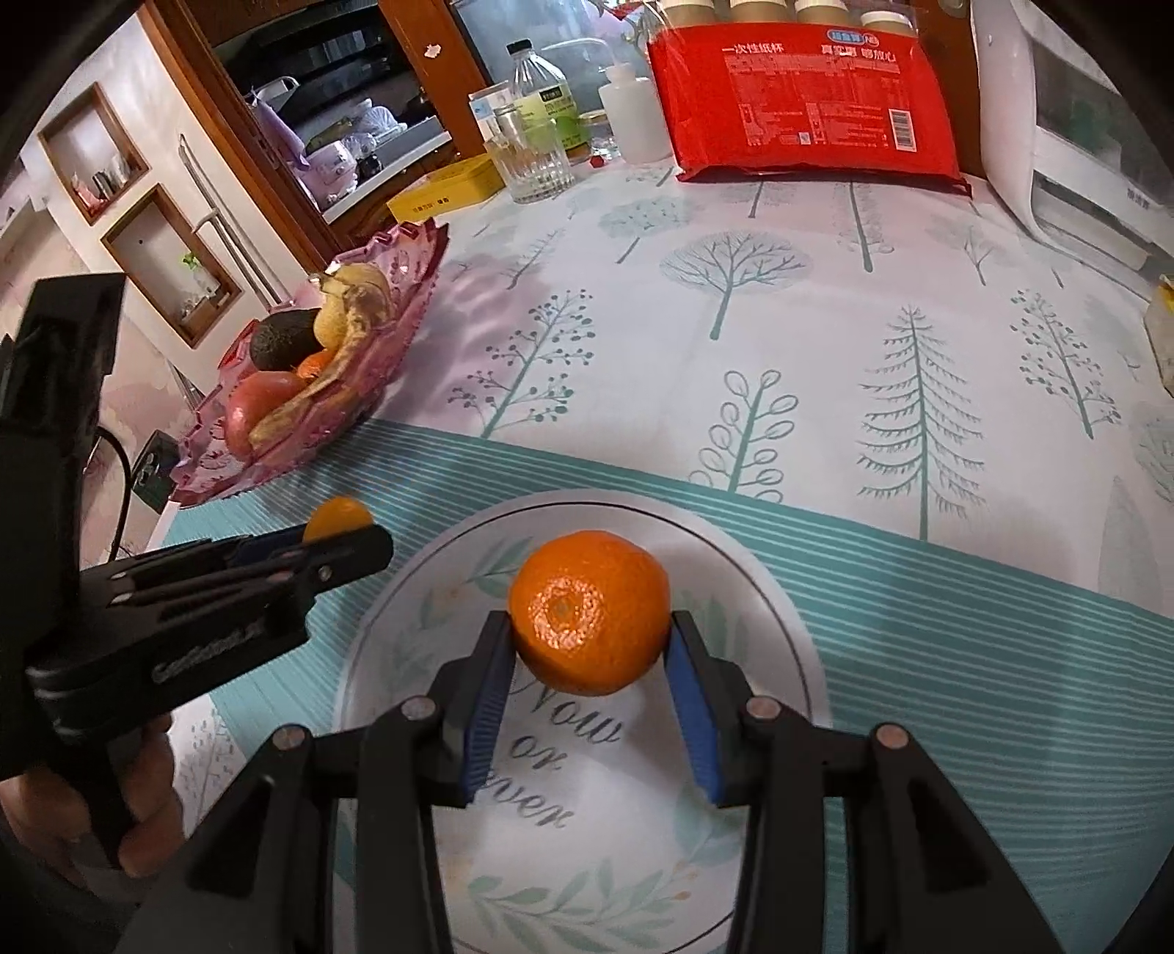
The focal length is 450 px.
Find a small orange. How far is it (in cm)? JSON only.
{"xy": [588, 597], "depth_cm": 10.8}
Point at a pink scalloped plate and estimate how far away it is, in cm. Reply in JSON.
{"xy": [409, 253], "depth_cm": 29.8}
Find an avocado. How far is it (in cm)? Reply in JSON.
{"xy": [283, 339], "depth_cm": 28.5}
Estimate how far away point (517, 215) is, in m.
0.40
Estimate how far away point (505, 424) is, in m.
0.23
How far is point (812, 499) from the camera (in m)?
0.16
